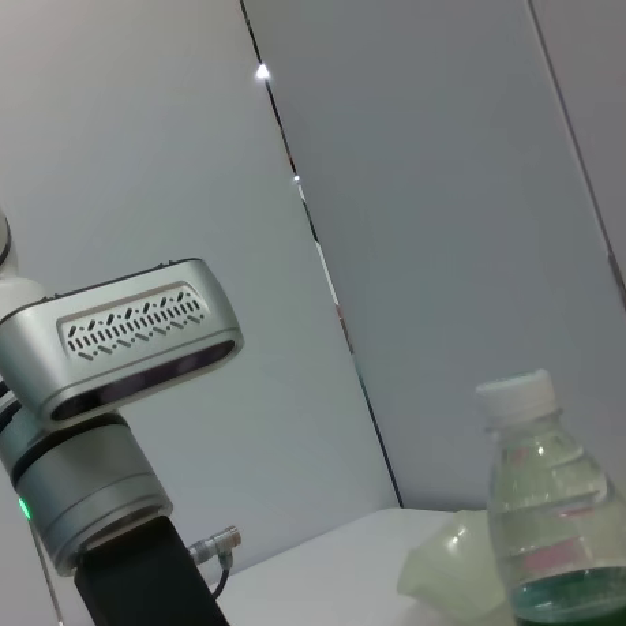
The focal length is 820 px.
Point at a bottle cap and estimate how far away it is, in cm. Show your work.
Position in the image: (523, 398)
Edge pixels: (481, 409), (553, 389)
Apparent size = √((553 − 481)² + (409 − 389)²) = 75 px
Physical size ≈ 3.1 cm
Distance = focal length × physical size ÷ apparent size = 820 × 3.1 ÷ 75 = 33.9 cm
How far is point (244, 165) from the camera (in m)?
0.97
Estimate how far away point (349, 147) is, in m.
0.88
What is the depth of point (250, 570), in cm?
88.6
